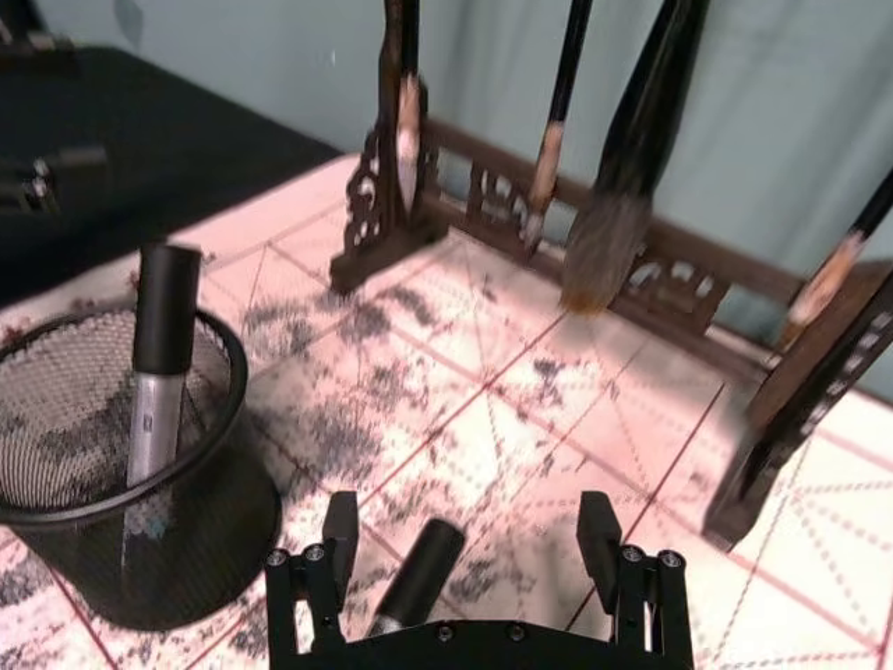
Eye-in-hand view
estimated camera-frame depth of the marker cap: 21.5 cm
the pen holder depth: 25.2 cm
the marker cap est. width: 1.8 cm
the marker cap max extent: 4.3 cm
